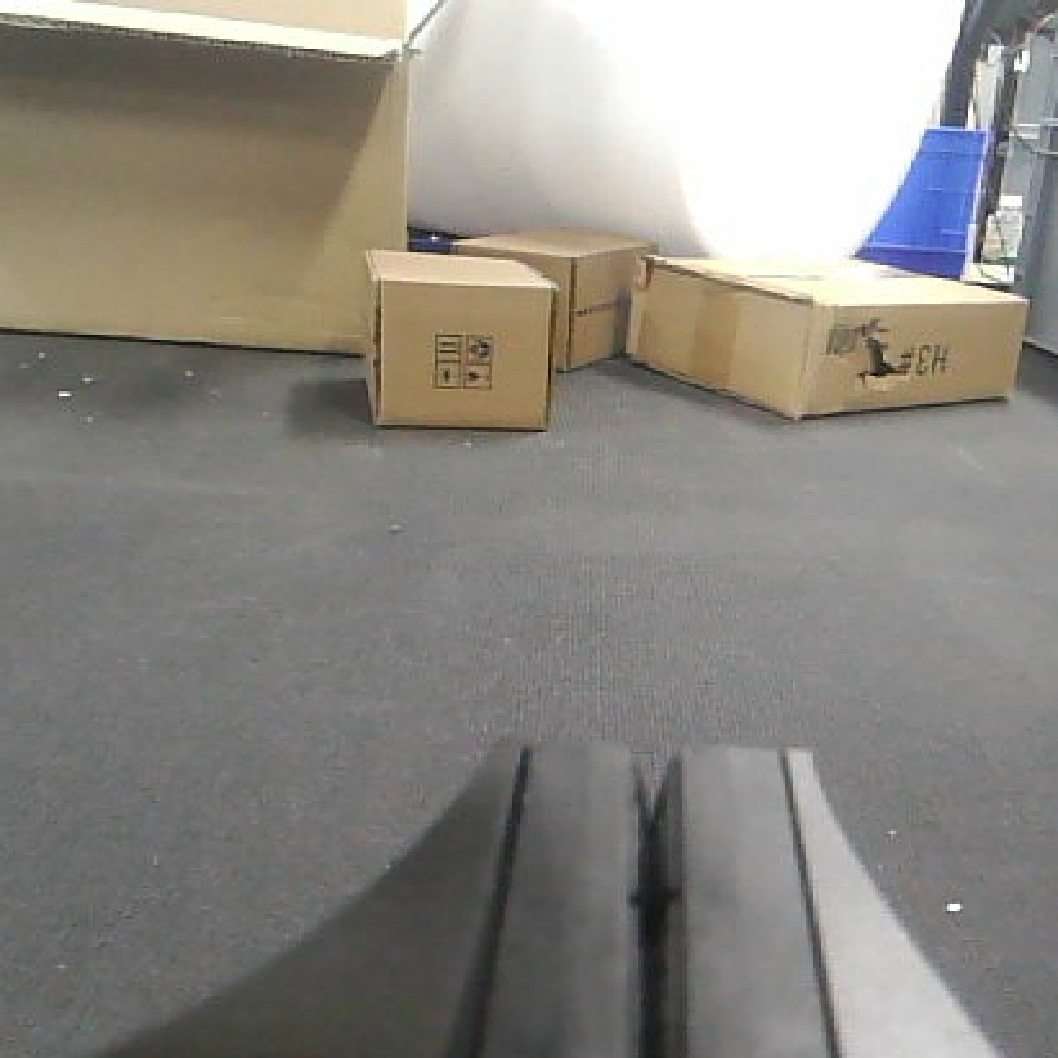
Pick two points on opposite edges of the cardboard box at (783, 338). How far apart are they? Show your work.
Real size ≈ 31.2 cm
Opposite edges: (632, 337), (1020, 342)
Size in the image = √((1020 − 632)² + (342 − 337)²) = 388 px
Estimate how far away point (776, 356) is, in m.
0.930
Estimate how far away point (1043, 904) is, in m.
0.374
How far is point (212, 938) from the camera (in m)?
0.330
